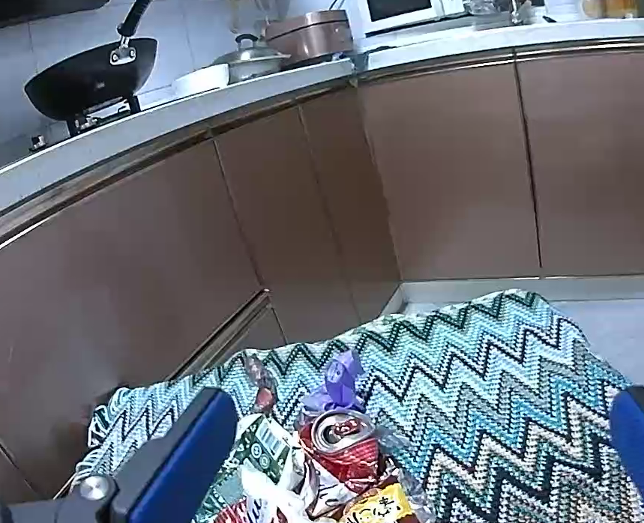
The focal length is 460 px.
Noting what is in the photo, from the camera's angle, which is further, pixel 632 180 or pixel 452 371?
pixel 632 180

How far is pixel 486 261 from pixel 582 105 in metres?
0.543

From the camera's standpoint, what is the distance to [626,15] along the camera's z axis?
1060 millimetres

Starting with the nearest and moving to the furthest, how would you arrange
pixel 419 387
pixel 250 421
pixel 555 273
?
1. pixel 250 421
2. pixel 419 387
3. pixel 555 273

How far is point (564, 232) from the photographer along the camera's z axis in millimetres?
1145

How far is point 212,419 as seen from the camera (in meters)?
0.108

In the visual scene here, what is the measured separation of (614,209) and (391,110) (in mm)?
676

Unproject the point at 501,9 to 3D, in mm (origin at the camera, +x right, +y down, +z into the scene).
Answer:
(572, -874, 1319)

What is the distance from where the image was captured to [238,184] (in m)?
0.845

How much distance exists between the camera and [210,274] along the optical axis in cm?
78.0

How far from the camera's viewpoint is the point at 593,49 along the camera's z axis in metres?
0.886

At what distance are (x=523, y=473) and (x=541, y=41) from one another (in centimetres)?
101.7

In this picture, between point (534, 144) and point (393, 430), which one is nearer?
point (393, 430)

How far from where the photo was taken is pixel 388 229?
1.404 meters

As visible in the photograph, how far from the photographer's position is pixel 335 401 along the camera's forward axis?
0.417 m

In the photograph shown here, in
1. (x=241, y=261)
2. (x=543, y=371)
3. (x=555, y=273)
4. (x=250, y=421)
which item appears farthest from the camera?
(x=555, y=273)

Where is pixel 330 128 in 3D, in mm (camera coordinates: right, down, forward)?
(13, -331, 1123)

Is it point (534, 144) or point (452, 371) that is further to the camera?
point (534, 144)

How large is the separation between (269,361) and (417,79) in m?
0.901

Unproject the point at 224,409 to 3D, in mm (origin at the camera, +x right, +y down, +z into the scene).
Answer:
(-27, 38, 115)

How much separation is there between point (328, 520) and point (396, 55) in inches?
45.03

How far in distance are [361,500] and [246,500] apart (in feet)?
0.281

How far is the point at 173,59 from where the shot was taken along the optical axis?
136.6 cm
